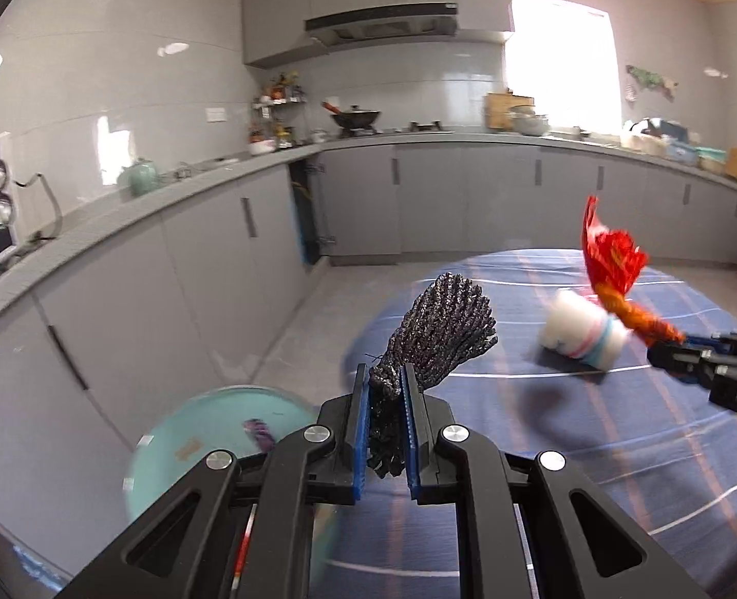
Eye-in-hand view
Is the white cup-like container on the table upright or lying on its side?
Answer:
It is lying on its side.
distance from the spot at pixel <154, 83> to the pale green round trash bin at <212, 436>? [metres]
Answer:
approx. 1.60 m
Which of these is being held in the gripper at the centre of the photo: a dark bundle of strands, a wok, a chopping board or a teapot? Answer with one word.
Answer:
Bundle
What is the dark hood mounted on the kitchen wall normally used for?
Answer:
It is used to draw away smoke and steam from cooking.
